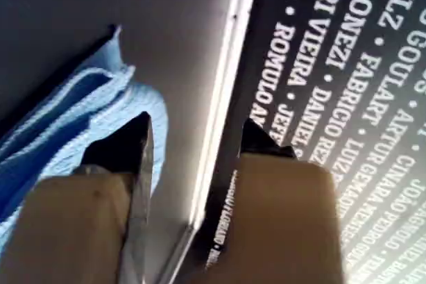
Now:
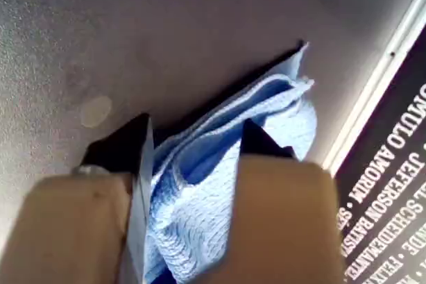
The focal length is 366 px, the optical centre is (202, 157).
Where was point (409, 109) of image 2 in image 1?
[267, 65]
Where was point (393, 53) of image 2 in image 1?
[235, 16]
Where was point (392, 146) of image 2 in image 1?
[262, 103]
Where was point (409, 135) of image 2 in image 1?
[273, 89]
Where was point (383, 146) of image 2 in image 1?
[254, 105]
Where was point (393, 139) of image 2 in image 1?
[261, 96]
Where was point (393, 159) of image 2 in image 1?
[266, 114]
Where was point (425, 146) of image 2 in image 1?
[289, 95]
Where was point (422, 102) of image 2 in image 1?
[275, 56]
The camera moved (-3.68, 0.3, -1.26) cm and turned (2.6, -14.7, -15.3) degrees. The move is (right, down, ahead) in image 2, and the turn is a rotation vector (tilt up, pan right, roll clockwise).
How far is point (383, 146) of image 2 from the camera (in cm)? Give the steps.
Match in image 1: (254, 105)
Lens distortion: small
Corrected for the turn = (254, 105) rotated by (-2.6, 14.7, 15.3) degrees = (365, 148)
Shift in x = 365 - 383 = -18 px
Pixels from centre = 365 - 202 = 163 px
Depth = (focal length * move right - pixels from centre * move ahead) / shift = (366 * (-3.68) - 163 * (-1.26)) / (-18) = (-1346.88 - (-205.38)) / (-18) = -1141.5 / (-18) = 63.4 cm
